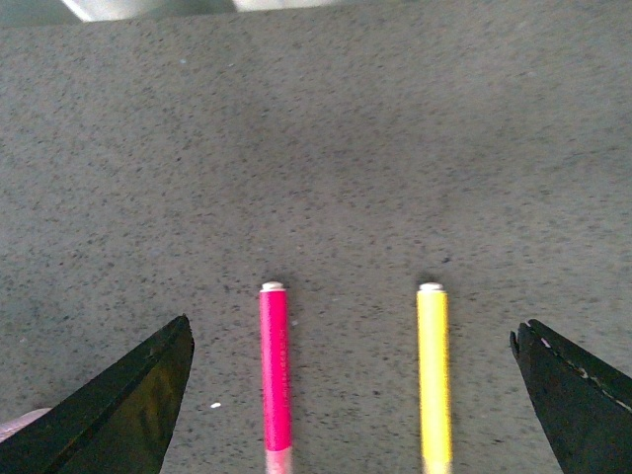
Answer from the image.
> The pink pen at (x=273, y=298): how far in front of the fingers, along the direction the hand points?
The pink pen at (x=273, y=298): 12 cm.
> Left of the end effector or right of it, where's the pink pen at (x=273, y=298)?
Left, as far as I can tell.
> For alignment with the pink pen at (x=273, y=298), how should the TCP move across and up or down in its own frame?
It's 4 cm left and 8 cm down.
